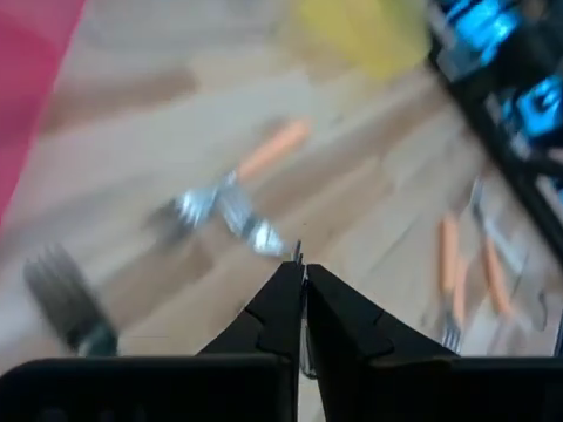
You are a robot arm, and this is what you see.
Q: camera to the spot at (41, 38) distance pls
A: About 25.8 cm
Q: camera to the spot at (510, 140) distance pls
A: About 66.0 cm
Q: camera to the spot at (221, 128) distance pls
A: About 32.6 cm
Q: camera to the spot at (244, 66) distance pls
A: About 37.5 cm
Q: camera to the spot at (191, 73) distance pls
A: About 33.1 cm
